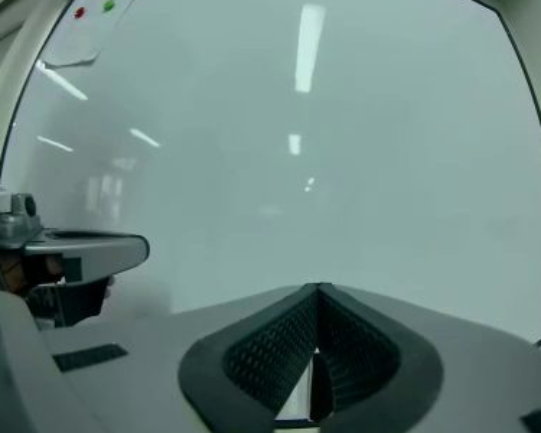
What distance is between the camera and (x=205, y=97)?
0.934ft

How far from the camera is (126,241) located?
7.40 inches

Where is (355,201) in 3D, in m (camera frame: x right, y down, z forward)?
(0.112, -0.018, 0.273)

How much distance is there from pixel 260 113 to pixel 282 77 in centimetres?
6.8

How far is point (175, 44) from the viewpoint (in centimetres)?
28.8

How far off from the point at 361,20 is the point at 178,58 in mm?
330

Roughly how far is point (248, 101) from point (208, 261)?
8.69 inches

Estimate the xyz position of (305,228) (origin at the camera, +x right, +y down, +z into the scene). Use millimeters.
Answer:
(43, 16, 278)

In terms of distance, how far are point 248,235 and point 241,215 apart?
27mm

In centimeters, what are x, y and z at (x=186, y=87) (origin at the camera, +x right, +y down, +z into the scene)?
(-13.3, -18.3, 28.6)

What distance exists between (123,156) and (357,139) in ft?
1.11

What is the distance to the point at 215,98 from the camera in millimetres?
284

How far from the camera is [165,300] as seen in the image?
290mm

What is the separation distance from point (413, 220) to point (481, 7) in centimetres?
67.5

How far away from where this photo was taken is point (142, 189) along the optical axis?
0.953ft

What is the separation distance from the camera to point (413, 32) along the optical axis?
0.853ft

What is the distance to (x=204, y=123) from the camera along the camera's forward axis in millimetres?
285

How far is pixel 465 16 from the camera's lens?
24.6 centimetres
